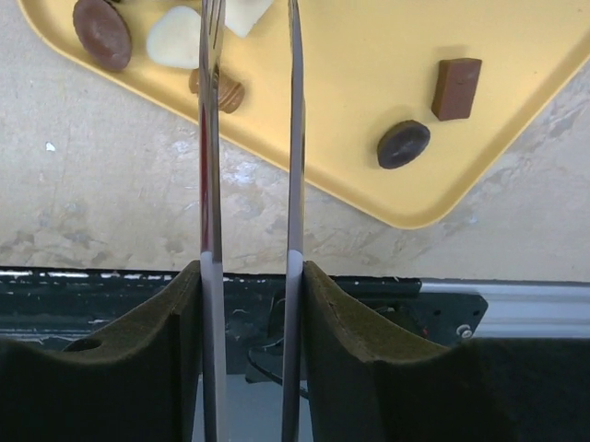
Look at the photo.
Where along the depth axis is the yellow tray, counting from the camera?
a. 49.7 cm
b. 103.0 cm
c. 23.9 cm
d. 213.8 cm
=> c
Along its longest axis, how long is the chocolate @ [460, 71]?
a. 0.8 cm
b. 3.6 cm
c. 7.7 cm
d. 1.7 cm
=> b
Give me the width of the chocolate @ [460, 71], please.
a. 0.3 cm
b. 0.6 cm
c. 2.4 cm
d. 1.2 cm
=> c
